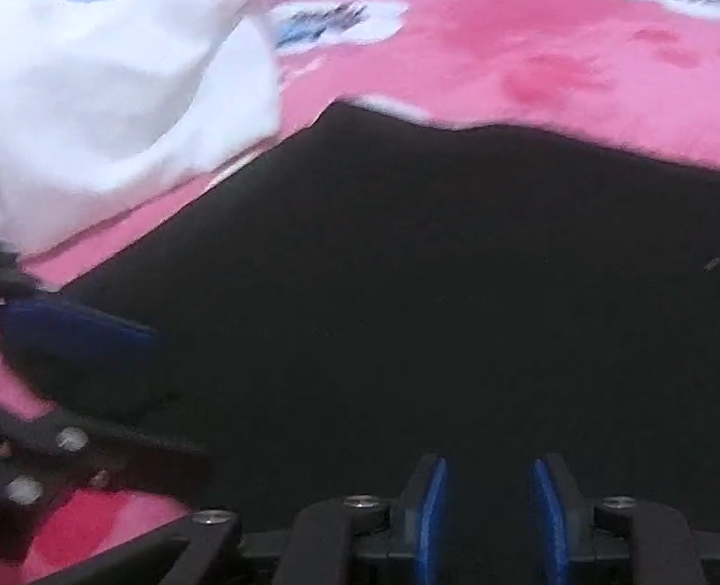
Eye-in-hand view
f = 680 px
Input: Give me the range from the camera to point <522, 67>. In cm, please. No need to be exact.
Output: 51
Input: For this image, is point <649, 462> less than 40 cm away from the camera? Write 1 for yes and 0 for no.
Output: 1
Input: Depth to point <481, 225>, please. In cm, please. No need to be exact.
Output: 31
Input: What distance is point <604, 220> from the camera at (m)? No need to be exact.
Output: 0.29
